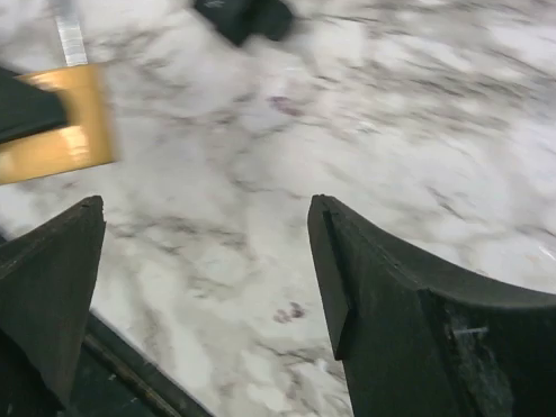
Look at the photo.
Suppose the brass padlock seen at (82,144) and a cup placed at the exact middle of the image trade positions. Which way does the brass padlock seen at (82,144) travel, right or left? right
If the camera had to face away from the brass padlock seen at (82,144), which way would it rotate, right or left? right
